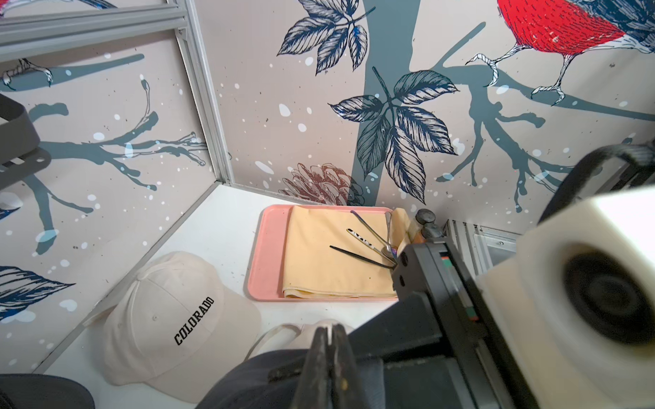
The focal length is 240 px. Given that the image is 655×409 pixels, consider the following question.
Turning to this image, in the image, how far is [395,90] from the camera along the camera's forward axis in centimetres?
53.6

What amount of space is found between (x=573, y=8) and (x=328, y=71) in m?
0.433

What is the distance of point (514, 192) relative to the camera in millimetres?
616

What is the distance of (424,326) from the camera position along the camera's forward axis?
0.104 meters

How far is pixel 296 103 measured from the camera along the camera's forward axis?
608 millimetres

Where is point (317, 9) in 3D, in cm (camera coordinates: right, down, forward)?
(-2.1, -36.9, 47.6)

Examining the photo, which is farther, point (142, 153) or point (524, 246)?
point (142, 153)

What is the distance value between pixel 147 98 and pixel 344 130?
0.464 metres

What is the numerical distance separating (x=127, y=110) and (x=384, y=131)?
575 mm

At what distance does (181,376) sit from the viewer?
39.6 centimetres

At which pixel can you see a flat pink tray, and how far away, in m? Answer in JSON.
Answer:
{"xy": [260, 257], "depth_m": 0.573}

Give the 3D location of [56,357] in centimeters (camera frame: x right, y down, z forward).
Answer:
(-47.6, 25.1, 42.3)

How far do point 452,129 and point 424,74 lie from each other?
0.140 meters

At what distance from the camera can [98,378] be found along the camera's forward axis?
39.5 centimetres

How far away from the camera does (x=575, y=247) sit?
0.176 ft

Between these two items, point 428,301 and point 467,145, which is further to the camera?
point 467,145

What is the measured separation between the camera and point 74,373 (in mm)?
399

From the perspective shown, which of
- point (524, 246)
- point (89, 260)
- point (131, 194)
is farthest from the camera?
point (131, 194)

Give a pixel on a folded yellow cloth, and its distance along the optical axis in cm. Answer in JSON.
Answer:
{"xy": [319, 257], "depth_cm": 58.2}
